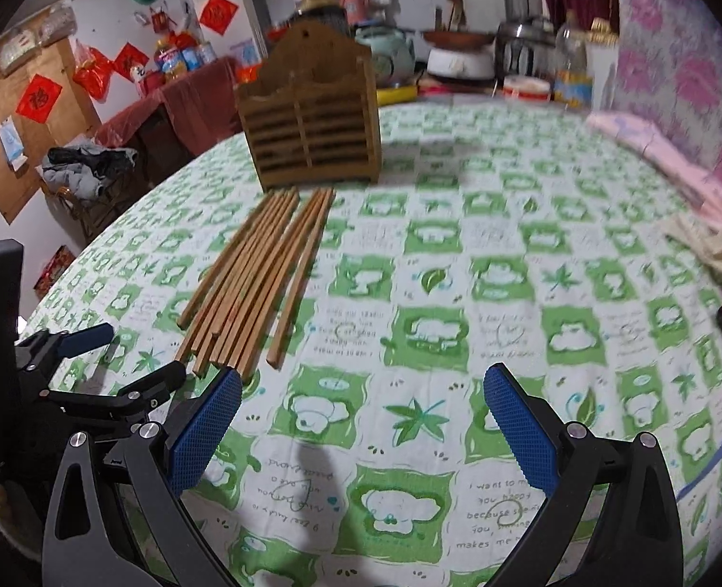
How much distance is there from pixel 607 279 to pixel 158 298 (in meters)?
0.370

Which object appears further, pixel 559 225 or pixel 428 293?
pixel 559 225

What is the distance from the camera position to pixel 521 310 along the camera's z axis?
162 millimetres

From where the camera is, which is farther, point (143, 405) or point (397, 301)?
point (397, 301)

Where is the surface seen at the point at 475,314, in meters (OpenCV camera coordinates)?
(0.068, 0.013, 0.167)

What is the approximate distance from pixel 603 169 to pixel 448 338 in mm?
362

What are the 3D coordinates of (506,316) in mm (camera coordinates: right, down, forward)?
(87, 14, 162)

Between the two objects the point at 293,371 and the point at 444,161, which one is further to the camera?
the point at 444,161

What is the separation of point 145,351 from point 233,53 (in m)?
2.681

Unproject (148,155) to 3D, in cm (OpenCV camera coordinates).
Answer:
(-167.5, -105.8, 167.6)

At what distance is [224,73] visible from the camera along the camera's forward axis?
1.486m

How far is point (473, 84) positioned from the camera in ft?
2.261

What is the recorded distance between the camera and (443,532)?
0.090 metres

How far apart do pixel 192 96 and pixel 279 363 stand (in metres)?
1.949

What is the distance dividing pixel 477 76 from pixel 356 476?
3.215 ft

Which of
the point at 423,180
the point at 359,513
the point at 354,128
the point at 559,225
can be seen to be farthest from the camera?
the point at 423,180

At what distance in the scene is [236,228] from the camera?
10.96 inches

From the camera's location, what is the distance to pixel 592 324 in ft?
0.469

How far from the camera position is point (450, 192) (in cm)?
26.5

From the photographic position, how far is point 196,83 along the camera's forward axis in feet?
4.197

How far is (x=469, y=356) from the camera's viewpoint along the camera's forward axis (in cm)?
14.8

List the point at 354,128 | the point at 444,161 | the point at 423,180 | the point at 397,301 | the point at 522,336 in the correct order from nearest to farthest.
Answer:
the point at 522,336
the point at 397,301
the point at 354,128
the point at 423,180
the point at 444,161
